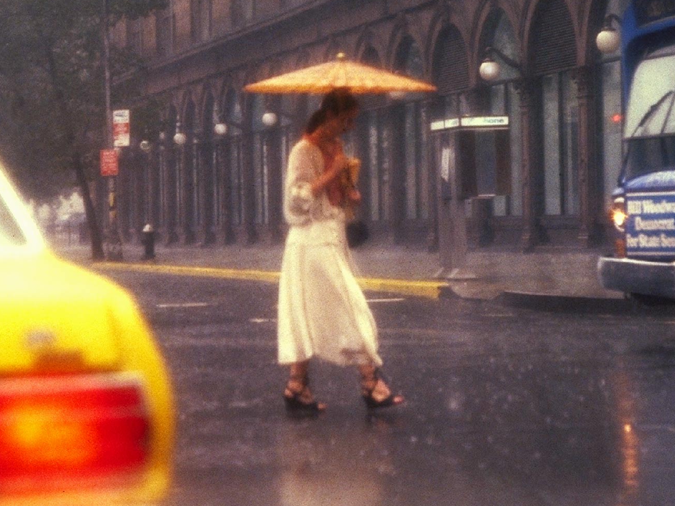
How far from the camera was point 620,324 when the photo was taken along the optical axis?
520 inches

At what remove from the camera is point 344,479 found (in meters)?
6.18

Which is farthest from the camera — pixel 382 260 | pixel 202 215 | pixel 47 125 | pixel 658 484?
pixel 202 215

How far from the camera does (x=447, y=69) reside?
31.9 meters

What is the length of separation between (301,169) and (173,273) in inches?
852

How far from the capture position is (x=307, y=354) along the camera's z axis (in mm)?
8014

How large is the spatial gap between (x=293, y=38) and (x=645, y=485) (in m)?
33.4

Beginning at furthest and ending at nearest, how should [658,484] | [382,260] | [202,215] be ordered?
[202,215]
[382,260]
[658,484]

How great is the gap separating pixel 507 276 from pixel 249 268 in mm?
8681

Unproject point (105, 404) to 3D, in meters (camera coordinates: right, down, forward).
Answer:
(-0.35, 0.23, 2.32)

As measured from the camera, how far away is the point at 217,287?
22.6 meters

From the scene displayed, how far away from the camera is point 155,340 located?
13.0m

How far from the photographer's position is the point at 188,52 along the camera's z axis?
45.9 m

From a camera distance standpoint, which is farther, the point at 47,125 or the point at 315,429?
the point at 47,125

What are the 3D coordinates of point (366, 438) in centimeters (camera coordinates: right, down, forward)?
(14, 88, 731)

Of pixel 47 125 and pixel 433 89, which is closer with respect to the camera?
pixel 433 89

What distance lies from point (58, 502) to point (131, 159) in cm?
5277

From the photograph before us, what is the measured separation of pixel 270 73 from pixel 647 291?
2921 centimetres

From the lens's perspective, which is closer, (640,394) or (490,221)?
(640,394)

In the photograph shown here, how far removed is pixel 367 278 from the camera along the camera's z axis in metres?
22.3

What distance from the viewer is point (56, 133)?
3726cm

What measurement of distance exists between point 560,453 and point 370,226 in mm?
30224

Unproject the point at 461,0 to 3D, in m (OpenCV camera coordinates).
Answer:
(2.49, -5.06, 30.68)
